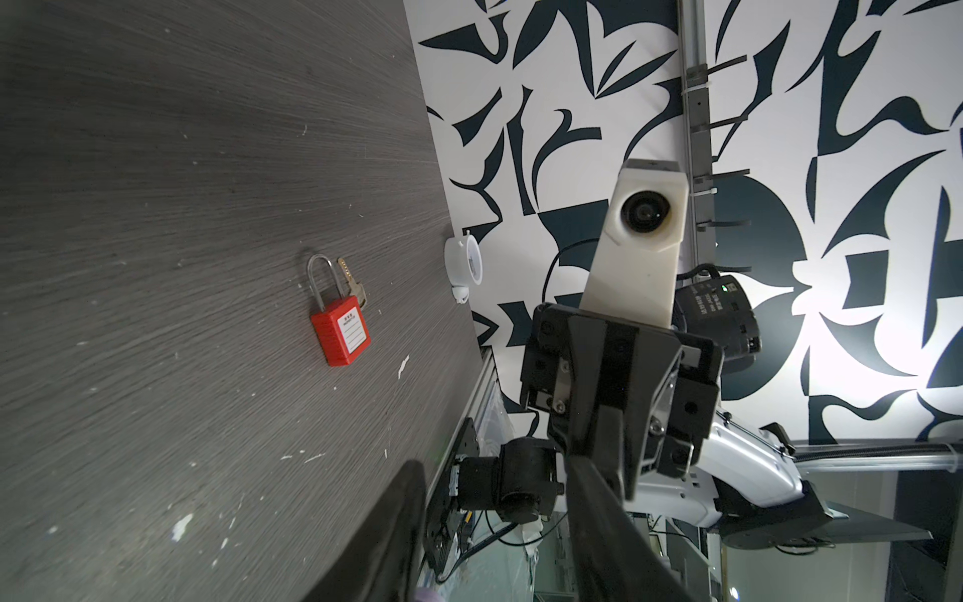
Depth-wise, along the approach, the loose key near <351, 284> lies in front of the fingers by 23.5 cm.
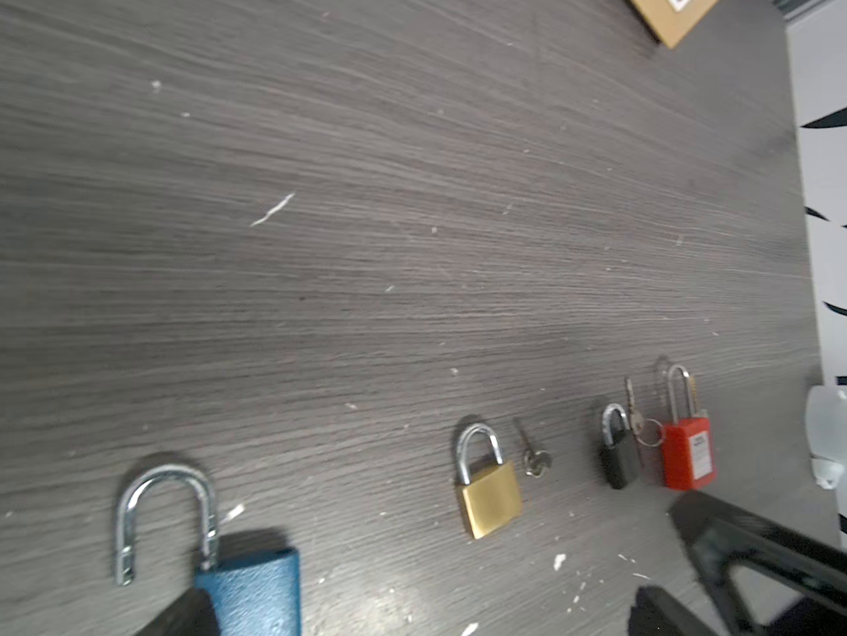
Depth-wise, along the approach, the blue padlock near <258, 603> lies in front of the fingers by 4.7 cm.
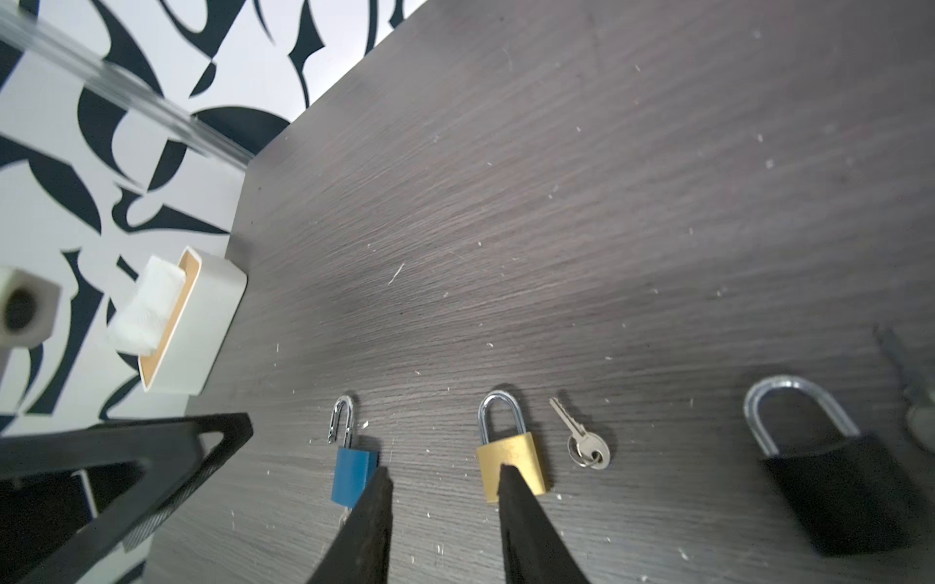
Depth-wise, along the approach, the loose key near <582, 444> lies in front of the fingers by 5.0 cm.
